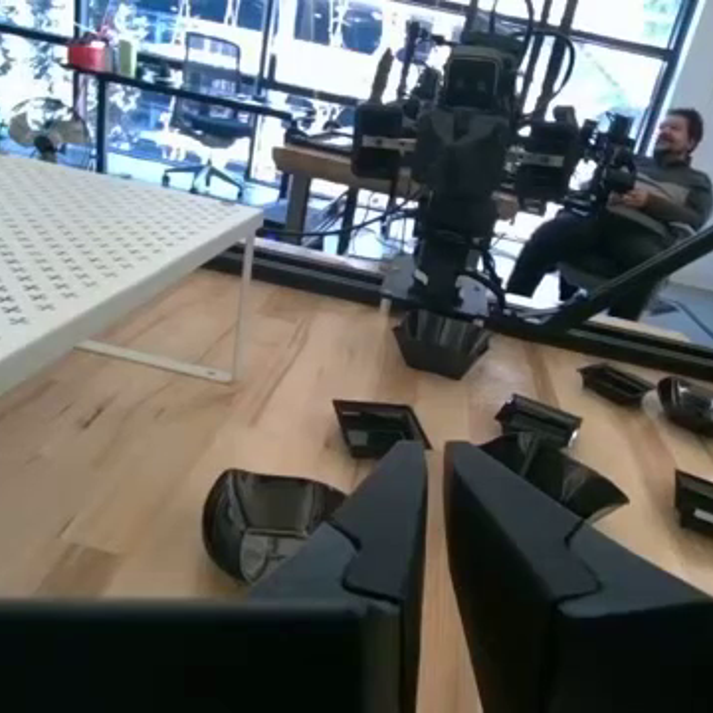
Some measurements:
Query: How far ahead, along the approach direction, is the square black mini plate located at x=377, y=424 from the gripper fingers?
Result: Something like 12.9 in.
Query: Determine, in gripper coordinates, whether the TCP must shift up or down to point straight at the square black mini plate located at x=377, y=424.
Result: The gripper should go down.
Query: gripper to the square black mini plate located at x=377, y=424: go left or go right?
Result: Pretty sure it's left.
